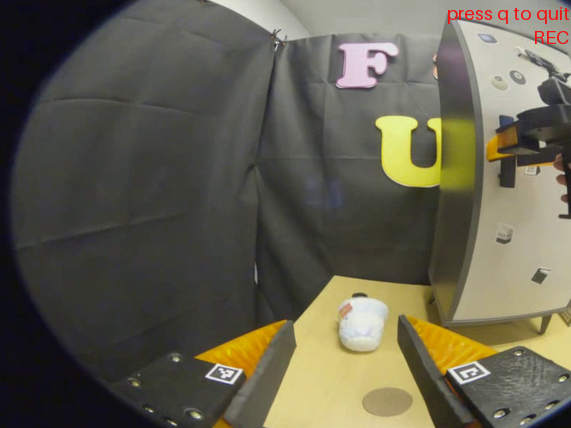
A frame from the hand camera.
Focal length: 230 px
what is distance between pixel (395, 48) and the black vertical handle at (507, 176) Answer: 99.3 centimetres
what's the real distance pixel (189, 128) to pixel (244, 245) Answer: 59.2 centimetres
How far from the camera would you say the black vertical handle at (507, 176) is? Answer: 24.4 centimetres
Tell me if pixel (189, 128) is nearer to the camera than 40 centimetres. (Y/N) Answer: N
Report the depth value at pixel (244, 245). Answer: 98.7 centimetres
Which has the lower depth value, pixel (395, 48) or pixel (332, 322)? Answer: pixel (332, 322)
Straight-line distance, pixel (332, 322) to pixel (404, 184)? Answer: 62.5 centimetres
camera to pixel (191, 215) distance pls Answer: 80.3 centimetres
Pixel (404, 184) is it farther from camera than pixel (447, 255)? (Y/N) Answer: Y
